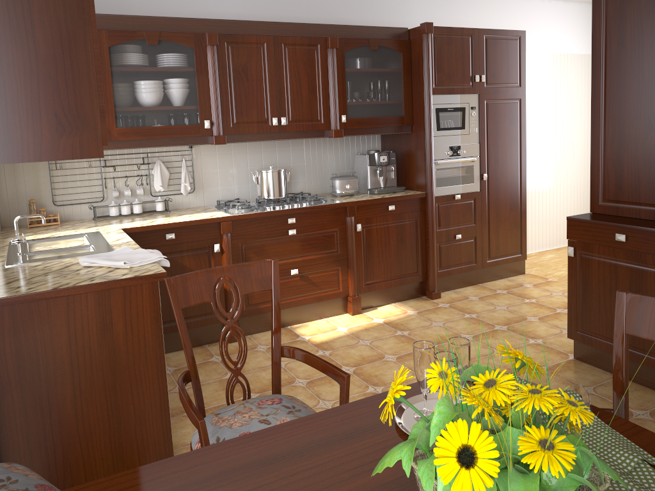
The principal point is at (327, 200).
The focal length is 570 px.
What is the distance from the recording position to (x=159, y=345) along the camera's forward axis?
2159 millimetres

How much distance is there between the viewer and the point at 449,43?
4.23 meters

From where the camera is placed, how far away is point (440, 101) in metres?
4.24

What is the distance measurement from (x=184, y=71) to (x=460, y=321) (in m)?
2.40

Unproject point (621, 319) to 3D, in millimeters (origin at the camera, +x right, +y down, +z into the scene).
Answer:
(632, 256, 1217)

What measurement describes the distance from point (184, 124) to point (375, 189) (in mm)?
1487

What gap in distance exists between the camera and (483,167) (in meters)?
4.49

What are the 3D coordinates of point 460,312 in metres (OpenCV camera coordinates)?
(0.93, 0.78, 3.95)

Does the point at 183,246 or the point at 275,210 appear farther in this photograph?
the point at 275,210

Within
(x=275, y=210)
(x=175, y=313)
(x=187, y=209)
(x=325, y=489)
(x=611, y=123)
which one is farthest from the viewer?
(x=187, y=209)

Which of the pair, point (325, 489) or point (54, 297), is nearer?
point (325, 489)

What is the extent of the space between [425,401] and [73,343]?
4.72 ft

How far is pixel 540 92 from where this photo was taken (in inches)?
217

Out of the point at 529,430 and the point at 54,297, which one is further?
the point at 54,297

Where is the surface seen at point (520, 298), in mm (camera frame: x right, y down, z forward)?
(1435, 727, 4194)

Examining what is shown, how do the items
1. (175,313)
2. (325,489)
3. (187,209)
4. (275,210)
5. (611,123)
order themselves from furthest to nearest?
(187,209)
(275,210)
(611,123)
(175,313)
(325,489)

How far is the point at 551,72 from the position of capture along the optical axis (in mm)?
5551

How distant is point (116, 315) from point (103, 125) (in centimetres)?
69

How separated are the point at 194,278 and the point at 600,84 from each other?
2.37 metres

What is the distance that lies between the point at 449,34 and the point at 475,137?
813mm

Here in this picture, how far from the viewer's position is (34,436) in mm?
1983

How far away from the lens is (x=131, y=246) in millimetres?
2673

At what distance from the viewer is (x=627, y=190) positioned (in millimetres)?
2844
